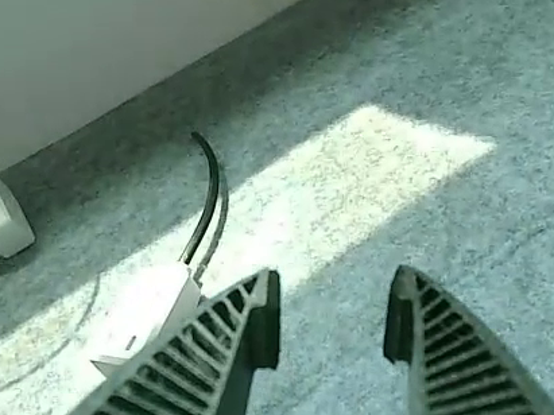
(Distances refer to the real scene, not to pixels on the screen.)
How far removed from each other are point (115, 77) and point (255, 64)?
104 mm

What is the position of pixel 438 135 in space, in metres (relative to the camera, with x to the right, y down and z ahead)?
(0.083, -0.037, 0.304)

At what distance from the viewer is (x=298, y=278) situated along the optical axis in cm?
27.3

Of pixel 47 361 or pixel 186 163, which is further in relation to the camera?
pixel 186 163

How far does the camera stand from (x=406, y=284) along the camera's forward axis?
0.385ft

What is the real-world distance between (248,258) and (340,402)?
0.303ft

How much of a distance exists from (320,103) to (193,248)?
0.412 feet

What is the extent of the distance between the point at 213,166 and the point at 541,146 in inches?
6.78

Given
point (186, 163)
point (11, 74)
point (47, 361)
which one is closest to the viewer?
point (47, 361)

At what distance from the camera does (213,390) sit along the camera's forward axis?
9.2cm

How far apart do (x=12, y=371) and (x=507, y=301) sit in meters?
0.227

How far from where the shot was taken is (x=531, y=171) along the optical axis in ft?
0.867

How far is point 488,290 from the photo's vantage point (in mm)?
232

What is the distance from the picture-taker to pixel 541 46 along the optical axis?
32.4cm

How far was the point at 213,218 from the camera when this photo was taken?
325mm

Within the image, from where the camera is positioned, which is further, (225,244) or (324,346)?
(225,244)

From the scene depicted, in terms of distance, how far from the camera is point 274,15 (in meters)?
0.474

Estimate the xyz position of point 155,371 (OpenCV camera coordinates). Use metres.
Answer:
(-0.018, 0.024, 0.094)

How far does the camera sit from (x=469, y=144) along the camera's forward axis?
0.291m

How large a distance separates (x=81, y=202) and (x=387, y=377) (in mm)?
235

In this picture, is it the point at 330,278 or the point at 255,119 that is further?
the point at 255,119

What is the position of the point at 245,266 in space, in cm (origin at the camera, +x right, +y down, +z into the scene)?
(-1.5, 2.8, 29.1)

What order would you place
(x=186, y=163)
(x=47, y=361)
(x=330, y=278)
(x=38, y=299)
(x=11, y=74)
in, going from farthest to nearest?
(x=11, y=74)
(x=186, y=163)
(x=38, y=299)
(x=47, y=361)
(x=330, y=278)
